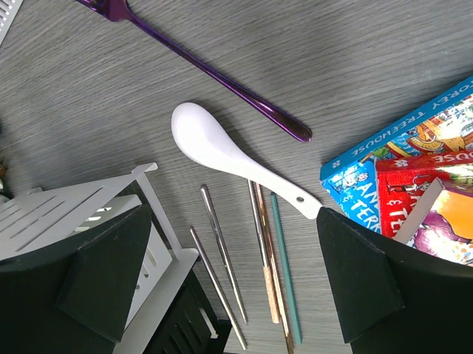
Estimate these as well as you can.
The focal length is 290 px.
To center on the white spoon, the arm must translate left.
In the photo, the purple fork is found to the left of the gripper.
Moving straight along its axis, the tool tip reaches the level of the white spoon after 7.4 cm.
